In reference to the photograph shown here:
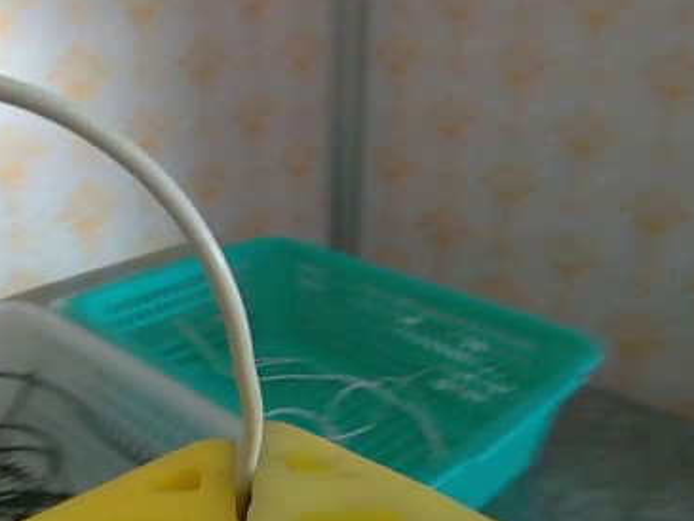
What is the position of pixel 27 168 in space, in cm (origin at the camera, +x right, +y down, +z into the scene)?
(-26.7, -7.6, 59.3)

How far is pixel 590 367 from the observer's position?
0.55 meters

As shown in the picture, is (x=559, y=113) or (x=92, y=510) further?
(x=559, y=113)

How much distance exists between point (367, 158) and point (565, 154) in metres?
0.24

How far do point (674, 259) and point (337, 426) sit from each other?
34.5 cm

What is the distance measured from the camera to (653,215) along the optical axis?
2.373 ft

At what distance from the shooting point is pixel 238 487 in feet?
0.26

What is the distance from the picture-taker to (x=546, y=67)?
74.4 cm

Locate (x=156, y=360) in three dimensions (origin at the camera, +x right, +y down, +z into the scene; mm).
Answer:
(-133, 70, 517)

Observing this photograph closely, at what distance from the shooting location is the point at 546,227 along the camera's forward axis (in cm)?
79.0

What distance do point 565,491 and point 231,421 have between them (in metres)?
0.28

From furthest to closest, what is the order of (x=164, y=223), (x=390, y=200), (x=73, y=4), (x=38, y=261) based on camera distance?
1. (x=390, y=200)
2. (x=164, y=223)
3. (x=38, y=261)
4. (x=73, y=4)

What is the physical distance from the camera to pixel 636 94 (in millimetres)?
702

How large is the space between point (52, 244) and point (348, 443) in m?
0.30

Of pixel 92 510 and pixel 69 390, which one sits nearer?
pixel 92 510

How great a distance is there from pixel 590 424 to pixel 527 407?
0.21 metres

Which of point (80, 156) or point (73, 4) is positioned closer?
point (73, 4)

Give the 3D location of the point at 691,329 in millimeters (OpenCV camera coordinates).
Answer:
(309, 61, 732)

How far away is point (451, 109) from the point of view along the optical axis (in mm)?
817

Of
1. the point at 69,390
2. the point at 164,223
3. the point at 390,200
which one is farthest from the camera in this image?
the point at 390,200

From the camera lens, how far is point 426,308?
663 millimetres

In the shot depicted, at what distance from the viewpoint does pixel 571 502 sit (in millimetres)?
575

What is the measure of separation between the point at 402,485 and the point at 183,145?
26.72 inches
